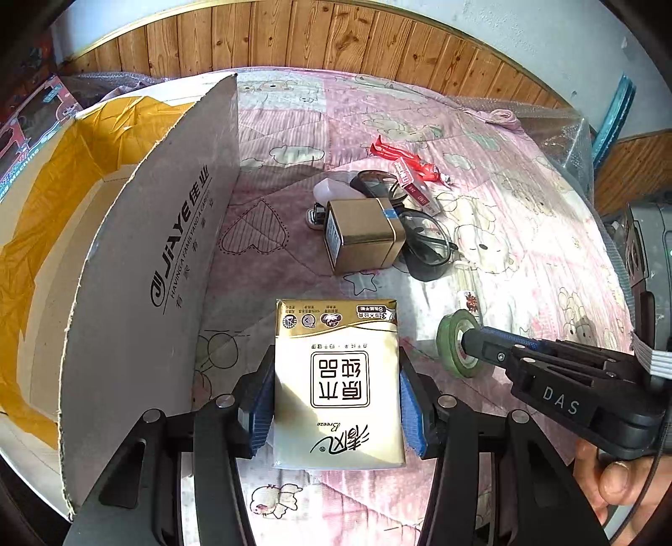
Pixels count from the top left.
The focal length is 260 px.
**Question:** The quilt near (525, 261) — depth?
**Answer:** About 27.2cm

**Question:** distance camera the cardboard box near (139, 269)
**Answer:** About 9.0cm

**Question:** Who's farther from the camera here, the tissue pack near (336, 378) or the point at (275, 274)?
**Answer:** The point at (275, 274)

